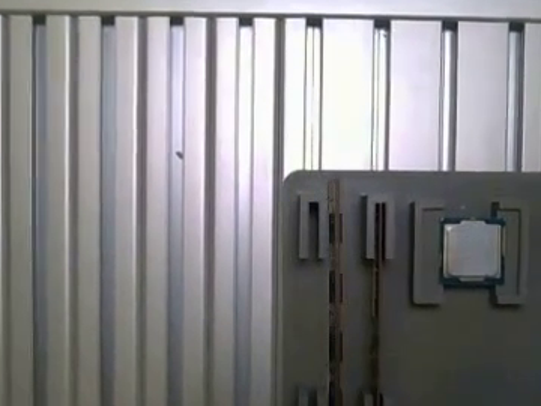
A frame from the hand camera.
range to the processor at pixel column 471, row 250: 324 millimeters
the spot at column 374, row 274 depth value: 328 millimeters
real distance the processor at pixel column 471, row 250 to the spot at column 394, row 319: 58 millimeters
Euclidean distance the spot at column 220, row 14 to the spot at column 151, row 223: 126 millimeters
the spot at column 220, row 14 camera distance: 351 millimeters
